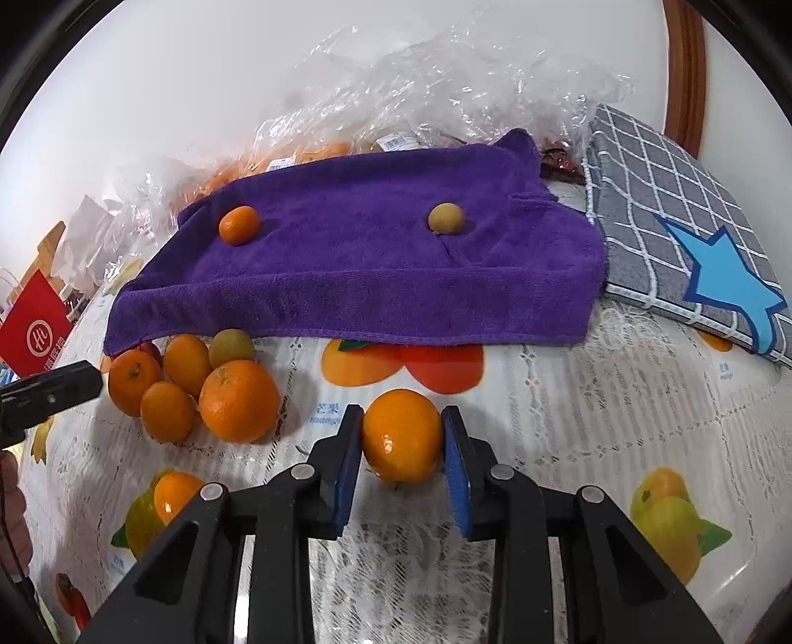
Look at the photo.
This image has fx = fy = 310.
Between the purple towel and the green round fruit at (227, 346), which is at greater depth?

purple towel

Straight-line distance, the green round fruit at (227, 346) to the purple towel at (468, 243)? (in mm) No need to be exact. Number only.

163

